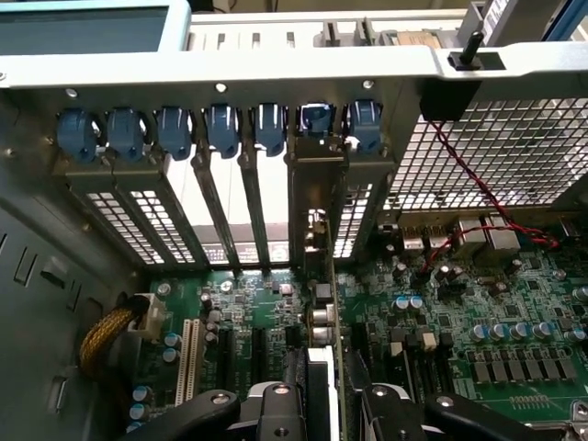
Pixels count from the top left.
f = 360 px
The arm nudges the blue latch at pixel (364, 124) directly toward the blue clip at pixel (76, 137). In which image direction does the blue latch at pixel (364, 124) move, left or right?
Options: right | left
left
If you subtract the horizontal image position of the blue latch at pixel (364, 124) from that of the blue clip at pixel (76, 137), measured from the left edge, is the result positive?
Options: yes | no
no
